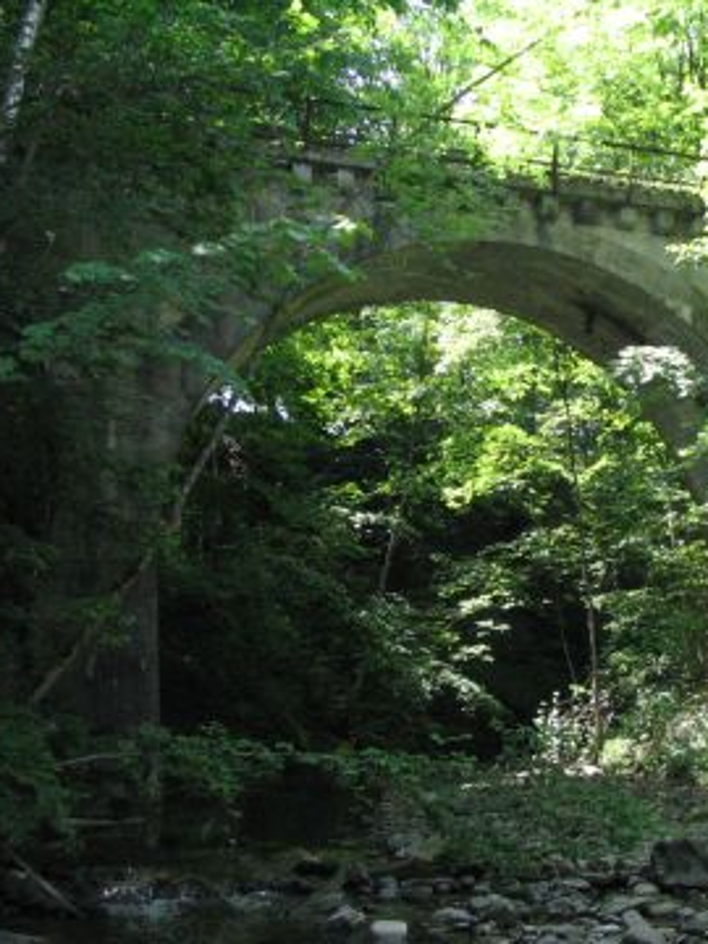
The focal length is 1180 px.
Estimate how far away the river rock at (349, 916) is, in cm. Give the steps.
Endpoints: (327, 919), (366, 919)
True size ≈ 26.0 cm
Size in pixels = 366 - 327 = 39 px
Depth = focal length * true size / size in pixels = 1180 * 26.0 / 39 = 786.7 cm
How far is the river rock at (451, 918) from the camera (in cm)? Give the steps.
Endpoints: (431, 914), (478, 920)
True size ≈ 30.8 cm
Size in pixels = sqrt((478 - 431)^2 + (920 - 914)^2) = 47 px
Depth = focal length * true size / size in pixels = 1180 * 30.8 / 47 = 773.3 cm
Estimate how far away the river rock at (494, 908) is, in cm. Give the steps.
Endpoints: (469, 902), (519, 912)
True size ≈ 34.5 cm
Size in pixels = sqrt((519 - 469)^2 + (912 - 902)^2) = 51 px
Depth = focal length * true size / size in pixels = 1180 * 34.5 / 51 = 798.2 cm
